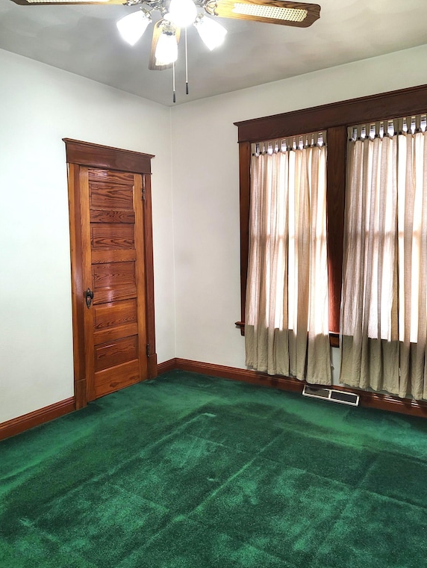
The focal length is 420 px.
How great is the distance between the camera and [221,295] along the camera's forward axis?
4348 millimetres

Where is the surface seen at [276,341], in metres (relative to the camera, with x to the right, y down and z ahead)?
(0.59, 0.53, 3.93)

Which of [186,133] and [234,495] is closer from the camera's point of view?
[234,495]

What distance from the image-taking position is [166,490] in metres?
2.41

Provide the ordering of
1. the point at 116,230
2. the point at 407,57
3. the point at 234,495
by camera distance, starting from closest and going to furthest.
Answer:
the point at 234,495, the point at 407,57, the point at 116,230

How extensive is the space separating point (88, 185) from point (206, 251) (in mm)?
1372

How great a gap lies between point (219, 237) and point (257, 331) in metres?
1.04

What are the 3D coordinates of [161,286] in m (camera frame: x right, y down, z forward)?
(-0.56, 0.03, 4.53)

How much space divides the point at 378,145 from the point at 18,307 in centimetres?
307

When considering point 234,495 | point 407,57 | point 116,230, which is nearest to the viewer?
point 234,495

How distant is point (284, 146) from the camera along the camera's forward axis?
376cm

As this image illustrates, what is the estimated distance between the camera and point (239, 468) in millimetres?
2647

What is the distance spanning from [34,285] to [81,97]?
5.50ft

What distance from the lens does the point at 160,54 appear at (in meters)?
2.26

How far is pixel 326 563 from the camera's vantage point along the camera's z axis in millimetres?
1867

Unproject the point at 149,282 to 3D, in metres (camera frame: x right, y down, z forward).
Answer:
(-0.66, -0.02, 4.33)

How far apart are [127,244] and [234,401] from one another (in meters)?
1.79

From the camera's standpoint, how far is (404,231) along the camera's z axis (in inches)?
127

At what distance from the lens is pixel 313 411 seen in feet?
11.4

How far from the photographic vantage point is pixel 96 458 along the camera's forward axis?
9.13 feet

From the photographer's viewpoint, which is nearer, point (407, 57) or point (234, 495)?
point (234, 495)

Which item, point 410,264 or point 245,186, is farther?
point 245,186

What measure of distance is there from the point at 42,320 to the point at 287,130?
267 cm
